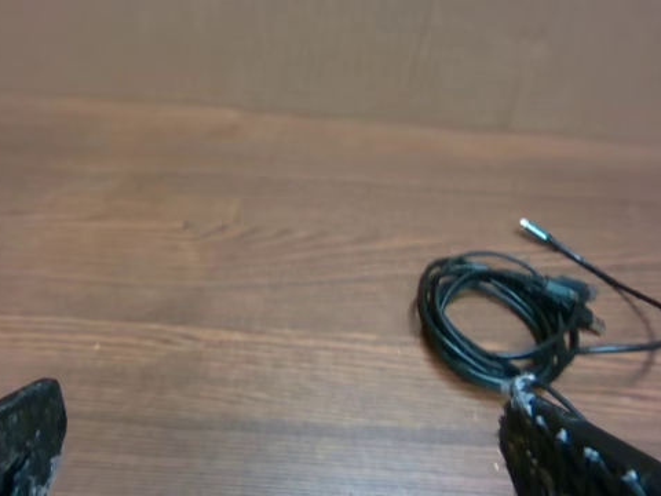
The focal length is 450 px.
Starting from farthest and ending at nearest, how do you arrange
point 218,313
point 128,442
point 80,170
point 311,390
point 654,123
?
point 654,123 > point 80,170 > point 218,313 > point 311,390 > point 128,442

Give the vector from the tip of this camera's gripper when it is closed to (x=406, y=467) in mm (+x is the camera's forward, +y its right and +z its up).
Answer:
(174, 55, -96)

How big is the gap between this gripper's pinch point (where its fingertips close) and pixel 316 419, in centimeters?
20.2

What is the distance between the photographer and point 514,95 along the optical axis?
2.040 ft

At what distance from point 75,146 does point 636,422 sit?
0.574 metres

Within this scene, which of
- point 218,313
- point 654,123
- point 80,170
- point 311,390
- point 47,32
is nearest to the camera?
point 311,390

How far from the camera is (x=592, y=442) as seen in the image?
7.3cm

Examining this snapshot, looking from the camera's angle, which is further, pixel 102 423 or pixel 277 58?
pixel 277 58

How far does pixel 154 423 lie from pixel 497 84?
0.575 metres

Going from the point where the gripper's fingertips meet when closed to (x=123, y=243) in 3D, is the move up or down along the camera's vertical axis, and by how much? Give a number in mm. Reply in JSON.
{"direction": "up", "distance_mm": 38}

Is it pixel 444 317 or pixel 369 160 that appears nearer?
pixel 444 317

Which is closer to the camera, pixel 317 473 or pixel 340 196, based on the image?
pixel 317 473

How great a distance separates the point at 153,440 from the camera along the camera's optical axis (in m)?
0.256

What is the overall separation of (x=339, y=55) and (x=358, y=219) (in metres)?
0.250

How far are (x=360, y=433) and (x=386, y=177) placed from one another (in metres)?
0.308

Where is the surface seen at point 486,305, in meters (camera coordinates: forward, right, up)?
(0.381, 0.128, -0.047)

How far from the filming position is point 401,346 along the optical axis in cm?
33.6

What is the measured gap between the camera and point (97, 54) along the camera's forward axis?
54.7 centimetres

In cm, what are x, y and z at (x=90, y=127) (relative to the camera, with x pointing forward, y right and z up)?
(52.2, -29.5, 14.8)

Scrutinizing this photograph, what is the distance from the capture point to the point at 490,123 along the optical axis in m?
0.646

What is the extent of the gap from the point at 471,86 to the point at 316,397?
1.590ft

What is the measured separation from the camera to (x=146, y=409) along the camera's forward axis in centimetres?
26.9

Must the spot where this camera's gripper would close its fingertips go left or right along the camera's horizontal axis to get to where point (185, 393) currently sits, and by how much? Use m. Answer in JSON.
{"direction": "left", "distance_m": 0.084}

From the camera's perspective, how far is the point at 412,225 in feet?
1.481

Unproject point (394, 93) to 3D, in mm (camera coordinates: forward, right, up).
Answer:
(609, 84, 207)

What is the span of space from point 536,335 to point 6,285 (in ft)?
1.361

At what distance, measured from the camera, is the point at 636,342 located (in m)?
0.372
